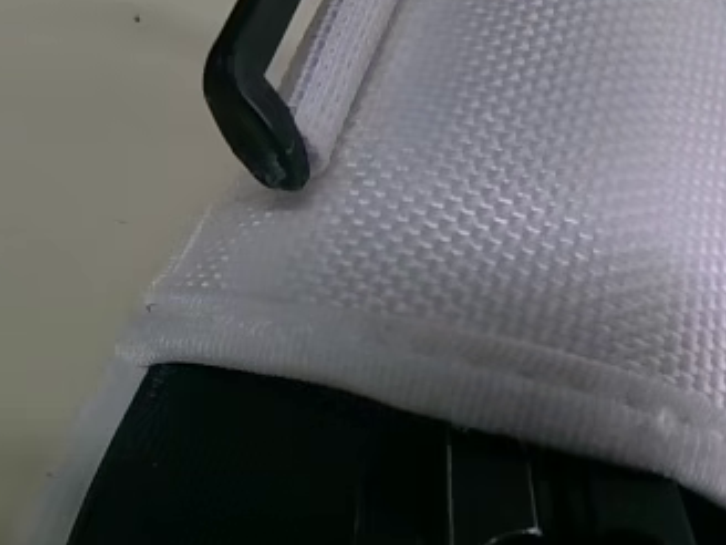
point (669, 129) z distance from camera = 3 in
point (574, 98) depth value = 3 in
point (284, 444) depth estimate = 3 in
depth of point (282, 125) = 3 in
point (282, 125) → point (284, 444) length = 1 in
